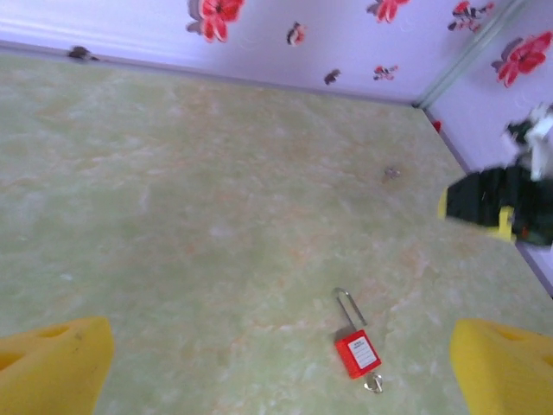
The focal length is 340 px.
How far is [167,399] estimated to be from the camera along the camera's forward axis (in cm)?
32.2

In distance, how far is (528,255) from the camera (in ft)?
2.34

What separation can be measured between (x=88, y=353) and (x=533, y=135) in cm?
41.9

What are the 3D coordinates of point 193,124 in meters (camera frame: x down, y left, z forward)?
(-0.132, 0.131, 0.537)

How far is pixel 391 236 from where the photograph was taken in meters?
0.57

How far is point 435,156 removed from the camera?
0.78 meters

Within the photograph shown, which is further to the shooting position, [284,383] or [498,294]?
[498,294]

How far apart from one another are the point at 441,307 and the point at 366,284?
0.14 metres

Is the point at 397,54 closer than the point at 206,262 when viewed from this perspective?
No

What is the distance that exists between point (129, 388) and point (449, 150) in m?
0.81

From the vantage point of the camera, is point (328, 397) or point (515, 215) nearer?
point (515, 215)

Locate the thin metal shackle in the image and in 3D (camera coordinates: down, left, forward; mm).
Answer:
[346,304], at (132, -94, 461)

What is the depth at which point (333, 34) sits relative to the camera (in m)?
0.66

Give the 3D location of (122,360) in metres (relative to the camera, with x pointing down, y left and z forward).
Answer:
(0.148, 0.149, 0.325)

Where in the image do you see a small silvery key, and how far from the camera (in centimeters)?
[372, 384], 41.1 centimeters

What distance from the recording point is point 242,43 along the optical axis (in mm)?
614

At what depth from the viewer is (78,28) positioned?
1.667 feet

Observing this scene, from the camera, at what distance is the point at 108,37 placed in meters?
0.53

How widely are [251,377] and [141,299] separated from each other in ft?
0.48
